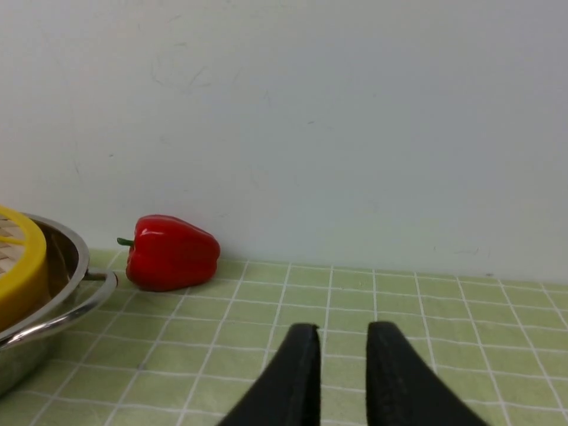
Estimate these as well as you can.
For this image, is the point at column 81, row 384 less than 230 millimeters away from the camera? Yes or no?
No
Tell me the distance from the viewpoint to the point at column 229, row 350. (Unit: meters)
0.470 meters
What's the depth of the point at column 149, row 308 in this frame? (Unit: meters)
0.531 meters
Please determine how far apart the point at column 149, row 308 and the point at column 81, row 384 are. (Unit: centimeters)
11.6 centimeters
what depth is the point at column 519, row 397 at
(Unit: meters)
0.417 meters
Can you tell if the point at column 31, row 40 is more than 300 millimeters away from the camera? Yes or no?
Yes
